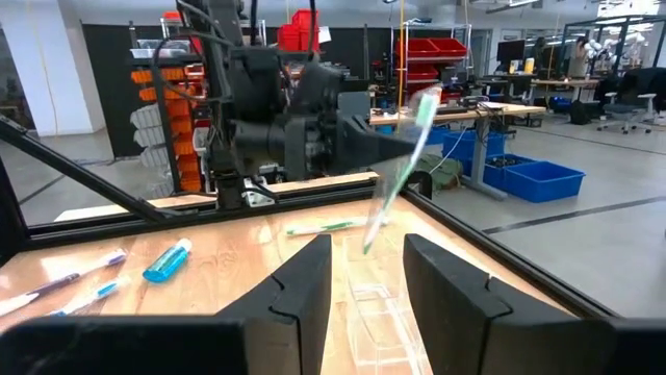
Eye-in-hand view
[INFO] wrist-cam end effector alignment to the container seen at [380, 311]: right 45 millimeters / down 227 millimeters
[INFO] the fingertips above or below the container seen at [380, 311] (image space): above
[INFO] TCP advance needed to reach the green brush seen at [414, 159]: 233 millimeters
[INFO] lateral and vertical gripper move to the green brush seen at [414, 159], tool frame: right 70 millimeters / down 37 millimeters
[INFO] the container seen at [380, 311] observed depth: 405 millimeters
